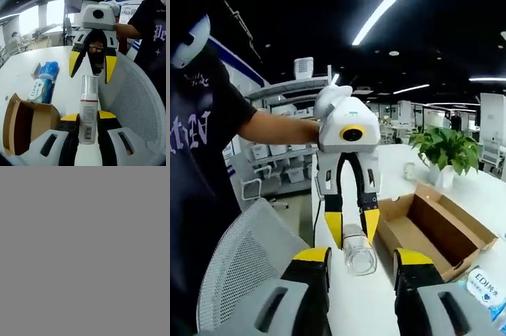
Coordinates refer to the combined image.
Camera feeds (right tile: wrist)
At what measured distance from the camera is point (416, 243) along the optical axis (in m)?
0.330

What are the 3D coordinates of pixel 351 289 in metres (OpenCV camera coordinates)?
(0.016, 0.263, 0.242)

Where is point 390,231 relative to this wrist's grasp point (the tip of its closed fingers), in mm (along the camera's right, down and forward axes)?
(86, 82, 186)

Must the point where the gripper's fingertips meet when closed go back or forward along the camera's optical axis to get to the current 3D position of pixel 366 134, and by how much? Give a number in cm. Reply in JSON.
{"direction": "forward", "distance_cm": 4.7}

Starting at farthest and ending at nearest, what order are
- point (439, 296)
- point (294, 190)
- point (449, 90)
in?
point (449, 90) > point (294, 190) > point (439, 296)

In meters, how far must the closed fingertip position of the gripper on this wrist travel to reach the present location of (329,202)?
0.079

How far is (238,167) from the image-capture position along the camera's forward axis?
5.129 feet

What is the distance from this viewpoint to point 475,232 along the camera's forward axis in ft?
0.898

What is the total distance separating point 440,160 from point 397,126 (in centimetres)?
576.5

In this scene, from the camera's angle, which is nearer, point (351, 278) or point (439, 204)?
point (351, 278)

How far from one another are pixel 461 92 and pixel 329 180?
6.275 metres

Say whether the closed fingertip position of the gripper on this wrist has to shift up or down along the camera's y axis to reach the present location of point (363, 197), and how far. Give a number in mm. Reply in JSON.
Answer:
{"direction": "up", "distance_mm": 27}

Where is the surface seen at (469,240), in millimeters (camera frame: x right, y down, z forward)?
(283, 158, 195)

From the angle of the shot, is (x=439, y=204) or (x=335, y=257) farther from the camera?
(x=439, y=204)

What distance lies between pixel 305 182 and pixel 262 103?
207.9 centimetres

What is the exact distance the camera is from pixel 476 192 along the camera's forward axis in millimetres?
497

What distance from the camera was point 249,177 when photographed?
68.26 inches

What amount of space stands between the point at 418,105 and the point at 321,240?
6725 millimetres

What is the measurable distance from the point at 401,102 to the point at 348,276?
6.670 m

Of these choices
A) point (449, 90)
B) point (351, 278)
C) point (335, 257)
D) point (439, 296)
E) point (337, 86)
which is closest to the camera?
point (439, 296)

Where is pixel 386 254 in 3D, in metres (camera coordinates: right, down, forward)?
(0.119, 0.226, 0.324)

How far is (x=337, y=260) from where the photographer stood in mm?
330

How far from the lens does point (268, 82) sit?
10.421 ft

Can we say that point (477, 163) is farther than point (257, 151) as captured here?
No

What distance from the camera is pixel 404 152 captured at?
134.6 cm

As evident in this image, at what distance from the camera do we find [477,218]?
33.7cm

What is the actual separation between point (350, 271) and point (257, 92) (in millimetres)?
2488
